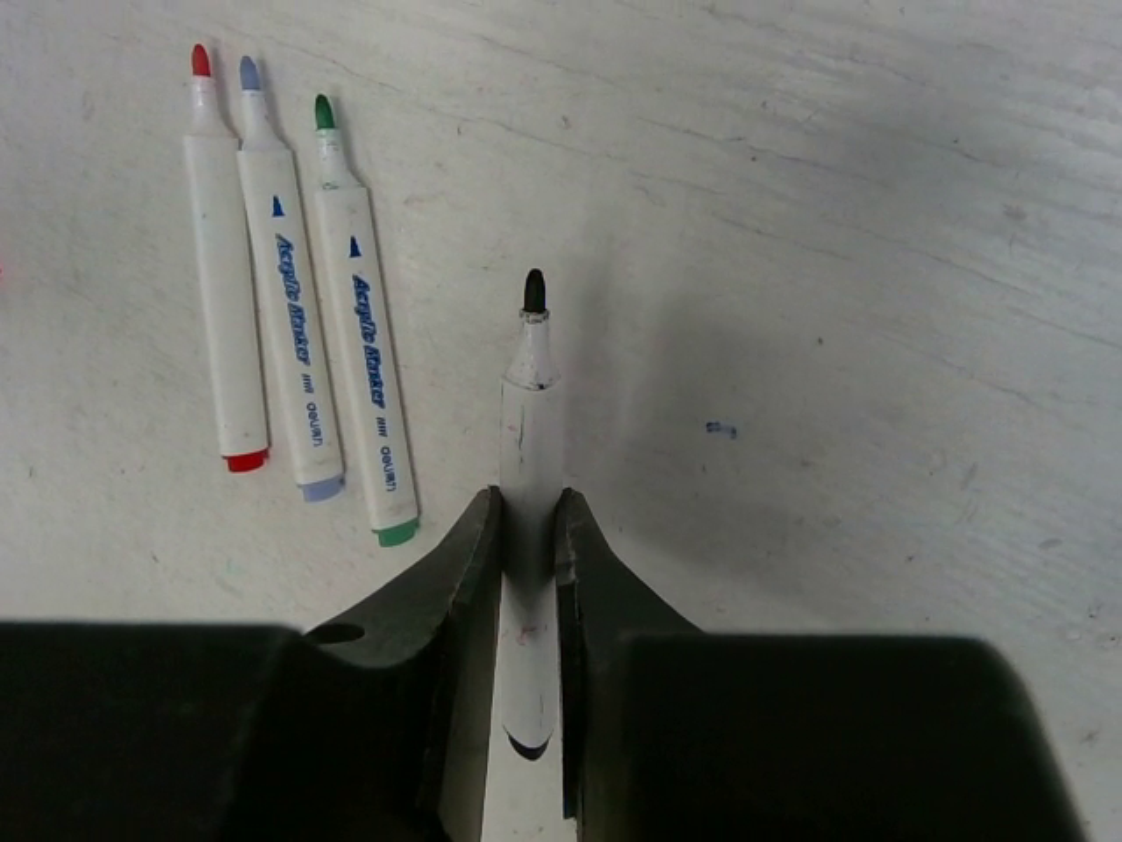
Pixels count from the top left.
Along its longest axis, the white pen at pixel (286, 288) measures 11 cm.
The segment joining the white pen at pixel (286, 288) and the pale blue cap at pixel (325, 490) has a length of 6 cm.
